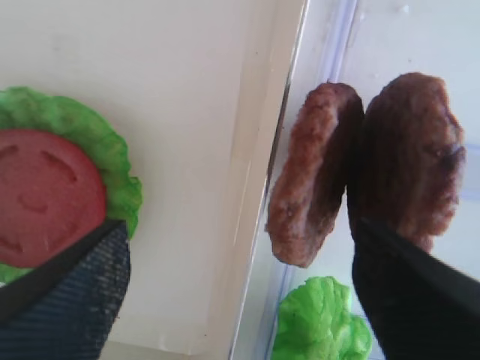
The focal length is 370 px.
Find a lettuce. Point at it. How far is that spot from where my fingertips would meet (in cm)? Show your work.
Where the fingertips would meet: at (240, 243), depth ~ 12.2 cm
Lettuce: at (25, 109), depth ~ 20.0 cm
Ahead = object depth - fingertip depth = 20.0 - 12.2 = 7.8 cm
Right of the fingertips ~ -11.7 cm
Down from the fingertips ~ -5.7 cm
Straight-line distance = sqrt(ahead**2 + right**2 + down**2) = sqrt(7.8**2 + (-11.7)**2 + (-5.7)**2) = 15.2 cm
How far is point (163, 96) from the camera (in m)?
0.218
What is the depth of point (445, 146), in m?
0.126
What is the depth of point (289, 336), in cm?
23.7
